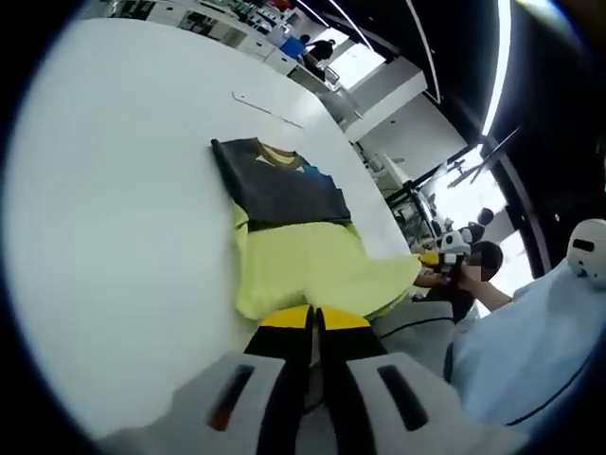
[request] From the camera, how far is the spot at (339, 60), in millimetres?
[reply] 4363 millimetres
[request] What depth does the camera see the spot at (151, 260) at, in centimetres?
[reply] 14.8 centimetres
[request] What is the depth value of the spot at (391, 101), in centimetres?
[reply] 343.4 centimetres
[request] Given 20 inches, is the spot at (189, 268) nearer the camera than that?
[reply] yep
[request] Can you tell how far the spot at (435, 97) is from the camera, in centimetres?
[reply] 352.1 centimetres
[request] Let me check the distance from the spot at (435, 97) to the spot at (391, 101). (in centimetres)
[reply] 147.6 centimetres
